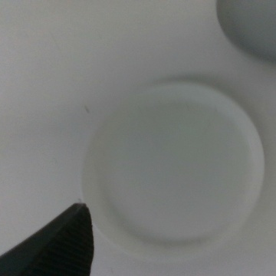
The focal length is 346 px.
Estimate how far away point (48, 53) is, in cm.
42.5
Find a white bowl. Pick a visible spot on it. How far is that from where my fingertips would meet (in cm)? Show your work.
Where the fingertips would meet: pixel (197, 229), depth: about 11.9 cm
White bowl: pixel (174, 162), depth: about 36.1 cm
Forward = object depth - fingertip depth = 36.1 - 11.9 = 24.2 cm
Right of the fingertips: about -1.0 cm
Down from the fingertips: about -0.6 cm
Distance = sqrt(forward^2 + right^2 + down^2) = sqrt(24.2^2 + (-1.0)^2 + (-0.6)^2) = 24.2 cm
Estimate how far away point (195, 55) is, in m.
0.394
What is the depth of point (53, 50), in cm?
42.5
